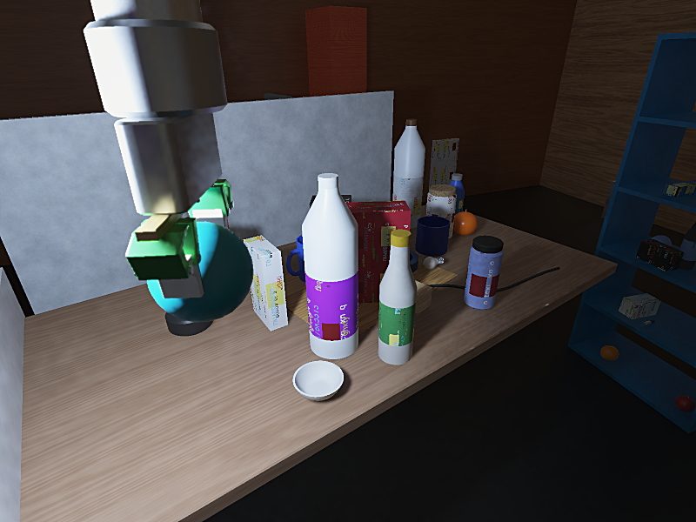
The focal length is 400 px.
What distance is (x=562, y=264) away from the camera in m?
1.005

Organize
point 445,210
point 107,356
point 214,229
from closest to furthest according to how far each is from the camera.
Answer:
point 214,229
point 107,356
point 445,210

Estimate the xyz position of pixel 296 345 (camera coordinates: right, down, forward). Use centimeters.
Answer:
(-9.5, 15.5, 73.5)

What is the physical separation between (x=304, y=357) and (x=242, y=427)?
16.8 cm

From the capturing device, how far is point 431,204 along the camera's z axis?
110.2 cm

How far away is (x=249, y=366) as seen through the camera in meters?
0.687

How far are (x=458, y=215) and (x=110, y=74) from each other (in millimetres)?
1053

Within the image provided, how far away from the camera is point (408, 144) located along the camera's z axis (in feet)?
3.685

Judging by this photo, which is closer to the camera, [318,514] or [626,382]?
[318,514]

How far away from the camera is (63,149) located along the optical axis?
3.220 feet

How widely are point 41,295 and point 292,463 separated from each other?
0.924 m

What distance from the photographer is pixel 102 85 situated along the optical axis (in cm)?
19.8

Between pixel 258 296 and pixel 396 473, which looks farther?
pixel 396 473

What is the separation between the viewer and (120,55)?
0.607 feet

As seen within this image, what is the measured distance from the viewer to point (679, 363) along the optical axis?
1.887 meters

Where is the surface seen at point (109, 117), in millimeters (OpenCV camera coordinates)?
(-601, -360, 1012)

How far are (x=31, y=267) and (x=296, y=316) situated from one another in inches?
29.29
